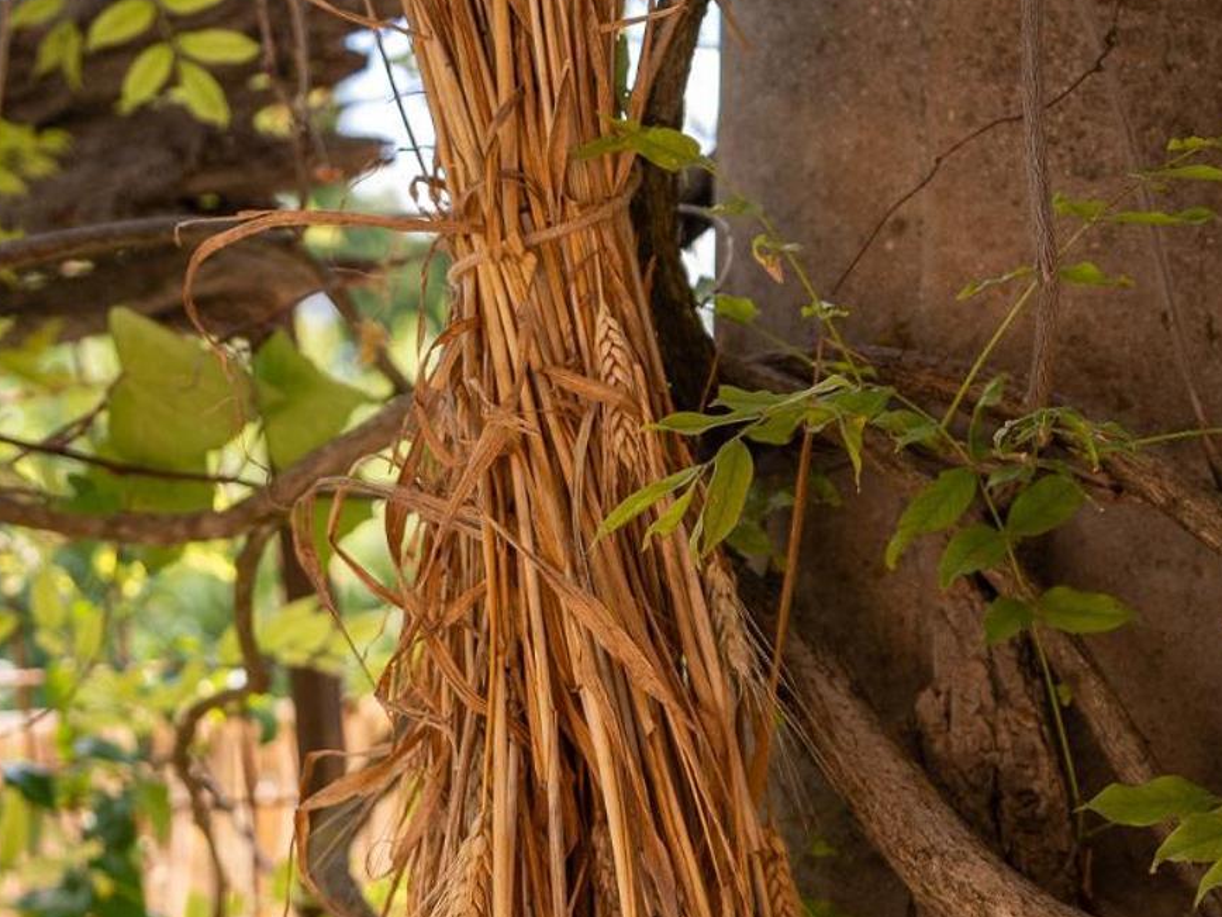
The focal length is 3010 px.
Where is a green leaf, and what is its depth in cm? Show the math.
Location: (169, 409)
Edge pixels: (161, 323), (176, 506)
Size in pixels = √((176 − 161)² + (506 − 323)²) = 184 px
Real size ≈ 7.5 cm
Depth = focal length × real size / size in pixels = 3010 × 7.5 / 184 = 122.7 cm
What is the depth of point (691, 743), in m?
0.94
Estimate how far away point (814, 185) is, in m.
1.06
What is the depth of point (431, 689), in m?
0.98
